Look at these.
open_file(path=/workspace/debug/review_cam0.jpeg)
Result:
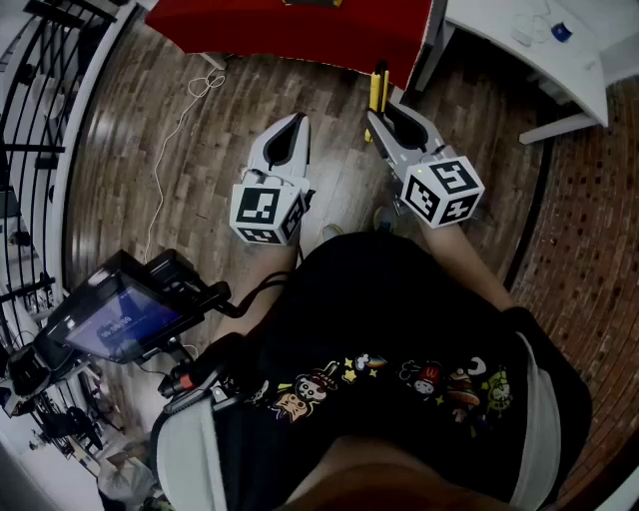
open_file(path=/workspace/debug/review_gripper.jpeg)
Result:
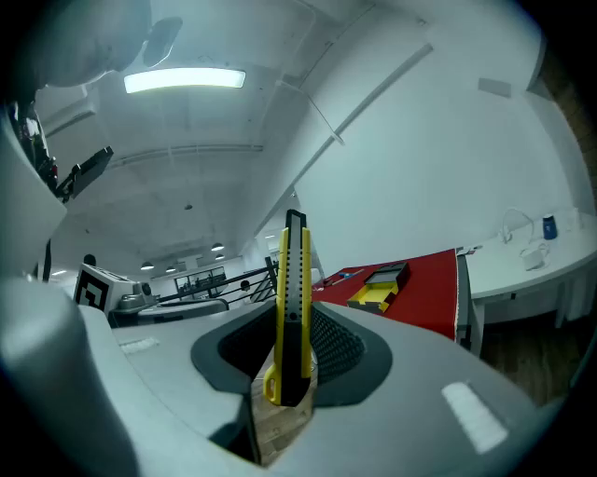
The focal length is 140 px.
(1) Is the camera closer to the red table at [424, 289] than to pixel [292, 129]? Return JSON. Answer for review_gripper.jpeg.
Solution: {"estimate": true}
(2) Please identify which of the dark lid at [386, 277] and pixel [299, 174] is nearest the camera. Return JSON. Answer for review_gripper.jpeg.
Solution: {"estimate": "dark lid at [386, 277]"}
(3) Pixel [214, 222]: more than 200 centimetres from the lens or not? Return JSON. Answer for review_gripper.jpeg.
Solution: {"estimate": true}
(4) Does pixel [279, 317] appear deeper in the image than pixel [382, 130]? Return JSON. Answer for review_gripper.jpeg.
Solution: {"estimate": false}
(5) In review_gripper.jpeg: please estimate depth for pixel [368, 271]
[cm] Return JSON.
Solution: {"estimate_cm": 112.7}
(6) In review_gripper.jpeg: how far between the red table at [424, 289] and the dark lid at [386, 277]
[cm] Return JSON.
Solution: {"estimate_cm": 23.1}
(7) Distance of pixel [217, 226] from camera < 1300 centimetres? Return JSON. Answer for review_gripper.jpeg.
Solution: {"estimate": true}
